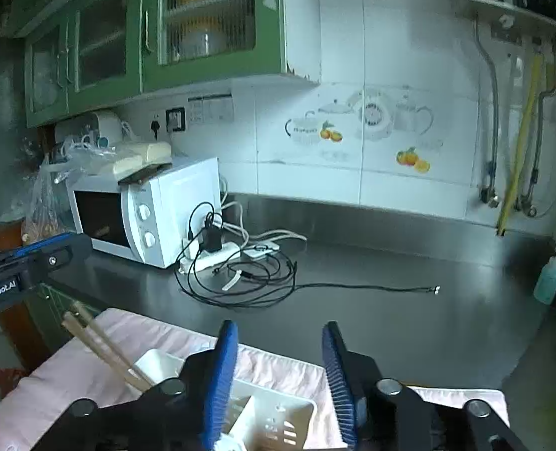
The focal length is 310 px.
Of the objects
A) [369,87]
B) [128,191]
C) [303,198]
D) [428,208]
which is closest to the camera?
[128,191]

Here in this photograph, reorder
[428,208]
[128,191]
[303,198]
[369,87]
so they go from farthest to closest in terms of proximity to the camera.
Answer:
[303,198] → [428,208] → [369,87] → [128,191]

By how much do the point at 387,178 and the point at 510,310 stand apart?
502 millimetres

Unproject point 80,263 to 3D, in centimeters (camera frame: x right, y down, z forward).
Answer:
(-62.7, 10.9, 83.1)

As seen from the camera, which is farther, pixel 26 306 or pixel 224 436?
pixel 26 306

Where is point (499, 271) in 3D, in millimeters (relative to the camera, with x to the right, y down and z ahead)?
(673, 123, 754)

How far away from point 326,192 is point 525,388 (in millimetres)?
753

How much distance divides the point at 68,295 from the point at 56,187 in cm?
49.8

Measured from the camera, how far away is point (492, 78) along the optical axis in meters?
0.624

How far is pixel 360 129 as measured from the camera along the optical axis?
83.2cm

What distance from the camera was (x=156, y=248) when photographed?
757 mm

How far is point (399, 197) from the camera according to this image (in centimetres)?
85.6

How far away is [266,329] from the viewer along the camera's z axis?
57.8 centimetres

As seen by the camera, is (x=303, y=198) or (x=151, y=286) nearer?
(x=151, y=286)

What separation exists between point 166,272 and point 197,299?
163 mm

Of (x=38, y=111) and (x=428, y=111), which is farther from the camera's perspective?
(x=38, y=111)

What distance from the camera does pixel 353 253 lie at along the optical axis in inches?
34.44

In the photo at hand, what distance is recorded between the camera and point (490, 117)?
0.669 m

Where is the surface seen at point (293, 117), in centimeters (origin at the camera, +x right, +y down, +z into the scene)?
(4.6, -32.5, 88.7)

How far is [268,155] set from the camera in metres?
0.959

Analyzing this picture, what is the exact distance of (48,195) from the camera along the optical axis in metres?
0.950

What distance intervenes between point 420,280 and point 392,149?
1.217 feet

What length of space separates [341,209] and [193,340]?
1.923 ft
